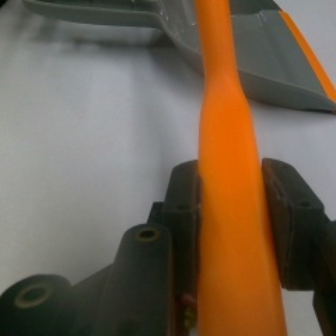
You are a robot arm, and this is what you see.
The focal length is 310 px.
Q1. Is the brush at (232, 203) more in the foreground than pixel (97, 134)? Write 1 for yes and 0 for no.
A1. 1

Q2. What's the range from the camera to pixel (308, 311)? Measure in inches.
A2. 5.1 inches

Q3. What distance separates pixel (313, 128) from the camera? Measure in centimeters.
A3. 21.2 centimeters

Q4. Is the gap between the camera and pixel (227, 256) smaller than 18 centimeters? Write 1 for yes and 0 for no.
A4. 1

